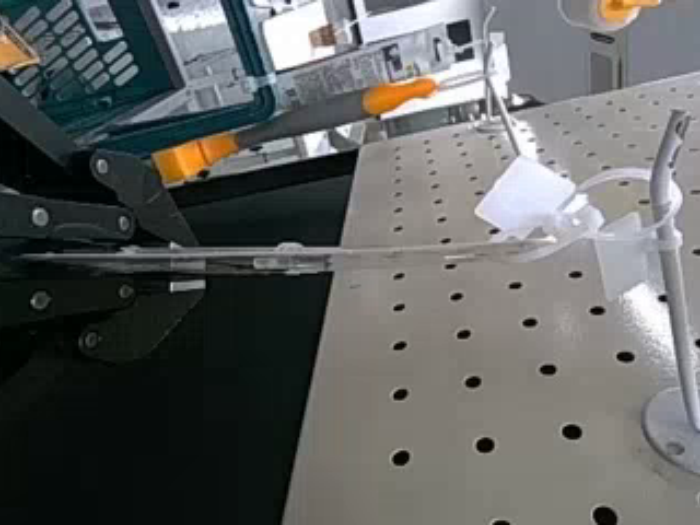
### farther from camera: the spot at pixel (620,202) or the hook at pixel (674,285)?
spot at pixel (620,202)

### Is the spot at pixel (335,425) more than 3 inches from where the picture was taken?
yep

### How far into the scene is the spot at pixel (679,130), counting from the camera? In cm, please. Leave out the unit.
9.4

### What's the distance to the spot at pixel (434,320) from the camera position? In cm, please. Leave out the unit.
22.0

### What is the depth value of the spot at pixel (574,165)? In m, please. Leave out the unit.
0.323

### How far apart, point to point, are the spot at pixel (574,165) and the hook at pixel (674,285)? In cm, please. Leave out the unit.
24.0

